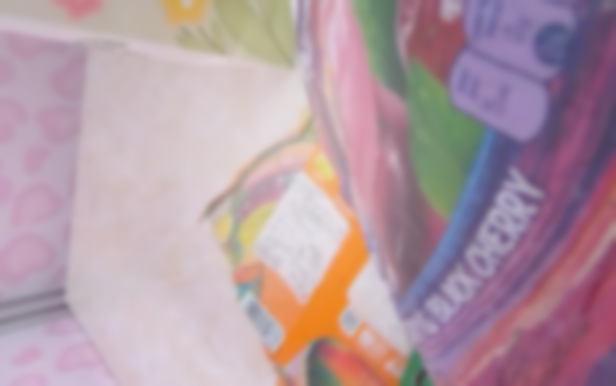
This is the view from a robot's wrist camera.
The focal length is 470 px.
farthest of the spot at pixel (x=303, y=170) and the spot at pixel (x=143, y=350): the spot at pixel (x=143, y=350)
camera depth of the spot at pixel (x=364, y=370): 0.263 m
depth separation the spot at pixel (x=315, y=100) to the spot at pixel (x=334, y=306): 0.143 m
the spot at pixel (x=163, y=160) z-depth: 0.496 m
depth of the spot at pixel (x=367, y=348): 0.259 m
